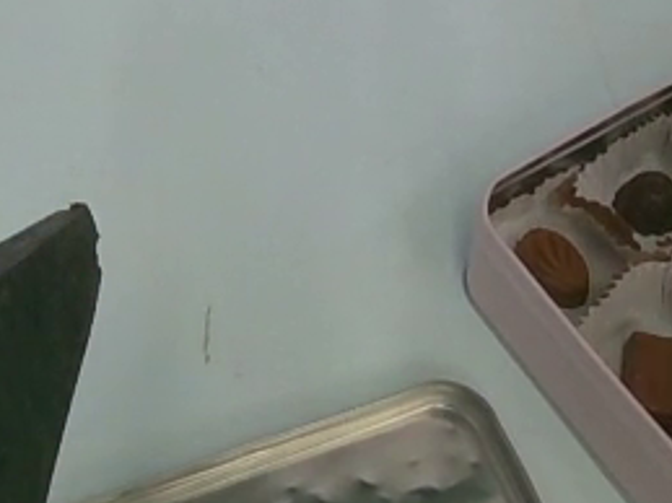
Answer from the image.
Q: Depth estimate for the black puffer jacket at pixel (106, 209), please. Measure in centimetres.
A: not in this picture
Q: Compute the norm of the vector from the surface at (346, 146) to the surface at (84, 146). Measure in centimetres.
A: 11.9 centimetres
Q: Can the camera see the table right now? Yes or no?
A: yes
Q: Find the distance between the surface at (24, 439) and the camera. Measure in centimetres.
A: 12.8 centimetres
